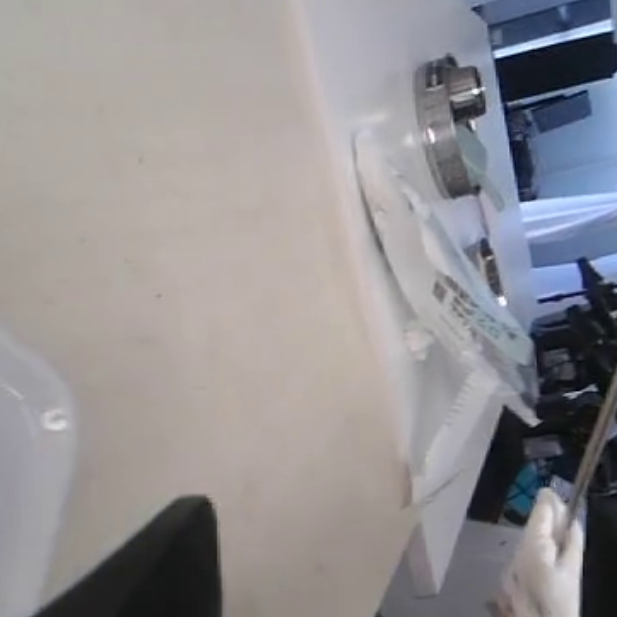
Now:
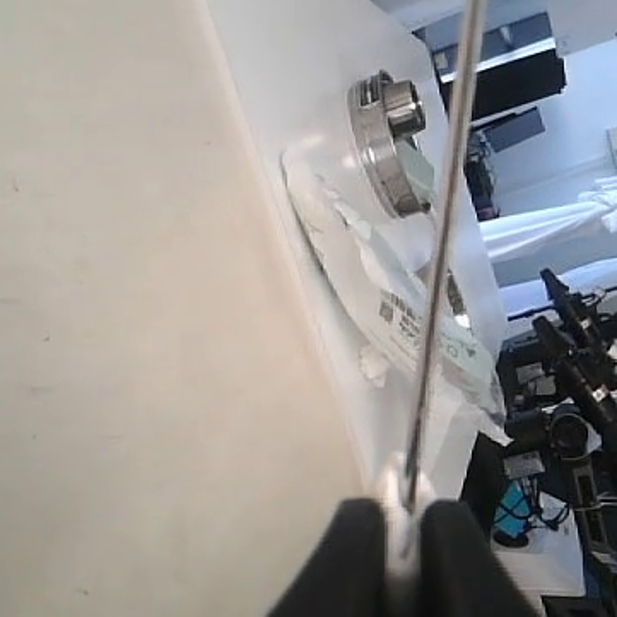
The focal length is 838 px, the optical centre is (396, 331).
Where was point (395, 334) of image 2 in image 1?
[445, 313]
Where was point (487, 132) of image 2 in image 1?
[535, 112]
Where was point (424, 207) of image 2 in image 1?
[475, 190]
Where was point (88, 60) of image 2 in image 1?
[198, 42]
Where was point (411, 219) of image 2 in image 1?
[462, 201]
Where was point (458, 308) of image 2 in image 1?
[497, 289]
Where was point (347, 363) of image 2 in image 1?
[394, 336]
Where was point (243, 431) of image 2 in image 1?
[304, 392]
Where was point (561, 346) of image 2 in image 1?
[592, 334]
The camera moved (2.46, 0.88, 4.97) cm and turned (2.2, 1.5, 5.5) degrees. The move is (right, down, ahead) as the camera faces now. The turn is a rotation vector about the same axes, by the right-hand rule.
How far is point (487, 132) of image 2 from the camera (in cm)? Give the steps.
In image 1: (535, 112)
Lens distortion: small
With the camera's turn undone = (535, 112) rotated by (-2.2, -1.5, -5.5) degrees = (492, 136)
Shift in x = 492 - 487 = 5 px, too small to triangulate
Depth by eye ≈ 561.9 cm
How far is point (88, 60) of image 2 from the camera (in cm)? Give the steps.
In image 1: (198, 42)
Lens distortion: small
With the camera's turn undone = (198, 42) rotated by (-2.2, -1.5, -5.5) degrees = (152, 97)
Shift in x = 152 - 88 = 64 px
Pixels from centre = 152 - 396 = -244 px
Depth = (focal length * move right - pixels from centre * move ahead) / shift = (838 * 2.46 - (-244) * 4.97) / 64 = (2061.48 - (-1212.68)) / 64 = 3274.16 / 64 = 51.2 cm
